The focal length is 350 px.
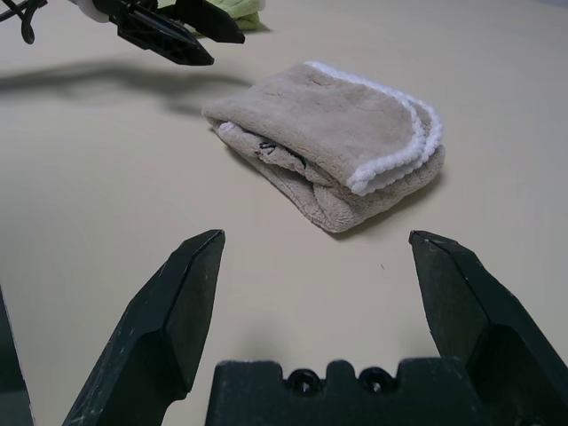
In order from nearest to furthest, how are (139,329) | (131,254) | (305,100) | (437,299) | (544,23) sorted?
(139,329) < (437,299) < (131,254) < (305,100) < (544,23)

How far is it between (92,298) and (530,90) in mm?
476

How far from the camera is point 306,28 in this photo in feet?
1.82

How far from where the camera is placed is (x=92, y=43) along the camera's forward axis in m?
0.46

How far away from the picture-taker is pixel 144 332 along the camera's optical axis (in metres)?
0.07

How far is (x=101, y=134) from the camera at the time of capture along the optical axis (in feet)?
0.94

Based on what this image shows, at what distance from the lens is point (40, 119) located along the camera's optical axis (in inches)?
11.89

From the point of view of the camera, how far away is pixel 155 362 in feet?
0.25

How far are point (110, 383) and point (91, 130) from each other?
279mm

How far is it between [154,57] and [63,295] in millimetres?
350

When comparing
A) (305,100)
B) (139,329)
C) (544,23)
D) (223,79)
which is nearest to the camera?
(139,329)

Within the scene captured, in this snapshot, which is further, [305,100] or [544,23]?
[544,23]

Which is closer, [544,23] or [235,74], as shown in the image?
[235,74]

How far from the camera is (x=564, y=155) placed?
0.29 metres

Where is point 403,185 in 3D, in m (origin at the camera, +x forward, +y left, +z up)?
(0.225, -0.081, 0.019)

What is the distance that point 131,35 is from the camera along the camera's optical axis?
29.9cm

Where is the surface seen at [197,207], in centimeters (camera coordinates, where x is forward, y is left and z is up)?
(22.4, 5.2, 0.4)

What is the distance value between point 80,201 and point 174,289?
176mm

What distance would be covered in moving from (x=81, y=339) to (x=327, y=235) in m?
0.14

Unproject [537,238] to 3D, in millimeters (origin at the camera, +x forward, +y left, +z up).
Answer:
(212, -159, -15)

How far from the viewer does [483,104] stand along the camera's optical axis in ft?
1.17

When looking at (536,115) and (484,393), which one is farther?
(536,115)

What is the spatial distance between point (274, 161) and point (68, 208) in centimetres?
13.5
